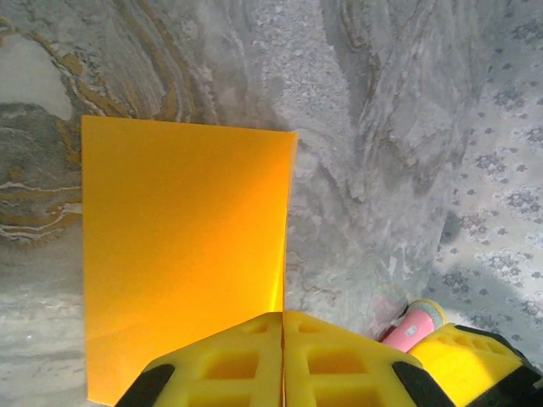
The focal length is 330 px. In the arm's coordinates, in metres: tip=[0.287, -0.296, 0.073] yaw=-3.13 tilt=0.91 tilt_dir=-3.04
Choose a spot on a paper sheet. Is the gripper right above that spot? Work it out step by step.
Paper sheet: at (177, 253)
Going straight down, the gripper lands at: (163, 264)
Error right in the picture ~ 0.006 m
Error up in the picture ~ 0.002 m
Picture right, in the arm's axes = (cos(yaw), sin(yaw)) = (cos(-3.13), sin(-3.13)) = (-1.000, -0.012)
Picture up, in the arm's axes = (-sin(yaw), cos(yaw)) = (0.012, -1.000)
Move = error right * picture right + error up * picture up = 0.006 * (-1.000, -0.012) + 0.002 * (0.012, -1.000) = (-0.006, -0.002) m
Target = tip + move = (0.287, -0.296) + (-0.006, -0.002) = (0.281, -0.298) m
Length of the move = sqrt((-0.006)**2 + (-0.002)**2) = 0.006 m
Lined up (within 0.02 m)? 0.006 < 0.02, so yes
